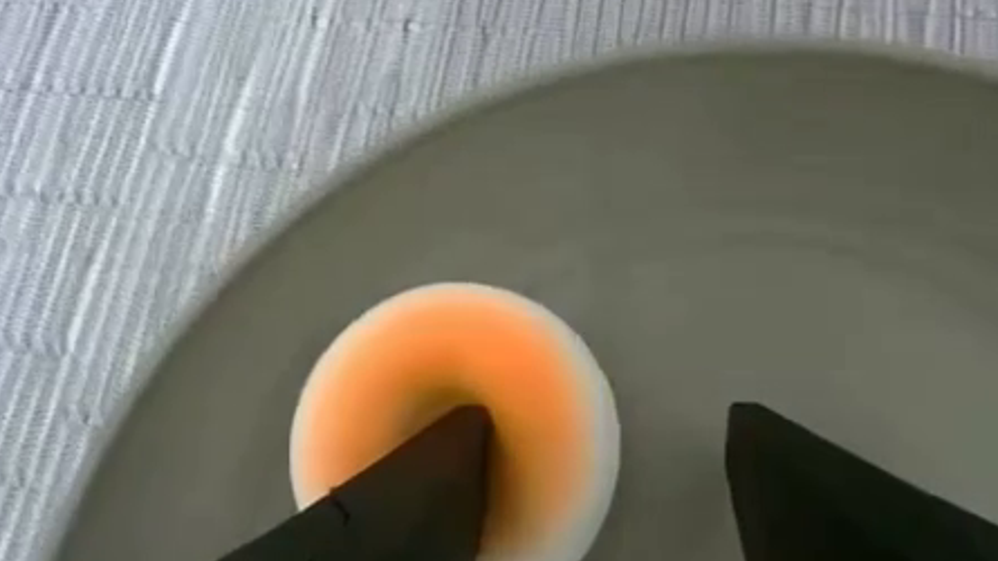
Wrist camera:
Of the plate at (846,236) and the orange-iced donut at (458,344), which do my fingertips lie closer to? the orange-iced donut
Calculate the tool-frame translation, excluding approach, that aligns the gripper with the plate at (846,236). right 3.8 cm, up 2.7 cm
